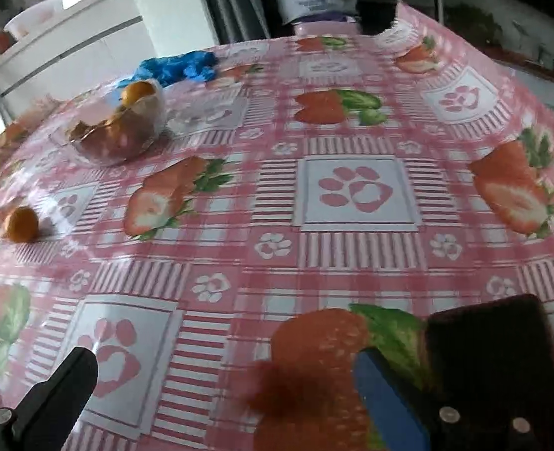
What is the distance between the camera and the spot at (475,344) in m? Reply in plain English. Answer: Estimated at 0.102 m.
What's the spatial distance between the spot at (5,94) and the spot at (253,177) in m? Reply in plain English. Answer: My estimate is 1.981 m.
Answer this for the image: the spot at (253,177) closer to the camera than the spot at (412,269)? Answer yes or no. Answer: No
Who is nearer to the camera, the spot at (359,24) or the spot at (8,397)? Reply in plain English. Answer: The spot at (8,397) sits closer.
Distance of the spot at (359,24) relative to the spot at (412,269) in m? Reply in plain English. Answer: My estimate is 1.233 m.
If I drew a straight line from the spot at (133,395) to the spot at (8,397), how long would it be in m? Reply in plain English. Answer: 0.101 m or so.
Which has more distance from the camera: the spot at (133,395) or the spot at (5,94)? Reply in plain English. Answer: That's the spot at (5,94).
